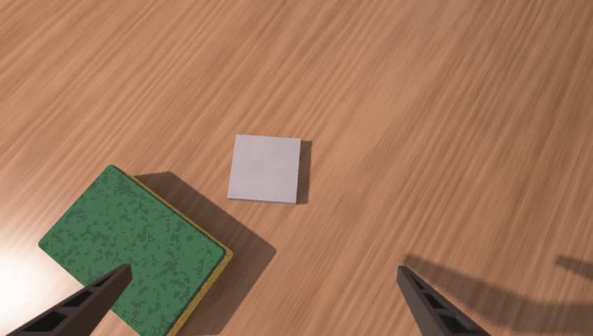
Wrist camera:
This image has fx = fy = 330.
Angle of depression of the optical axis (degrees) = 72
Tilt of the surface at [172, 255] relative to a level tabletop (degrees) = 0
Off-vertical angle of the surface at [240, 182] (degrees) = 90
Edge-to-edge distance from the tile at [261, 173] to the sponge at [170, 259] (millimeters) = 28
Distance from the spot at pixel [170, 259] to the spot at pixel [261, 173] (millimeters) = 84
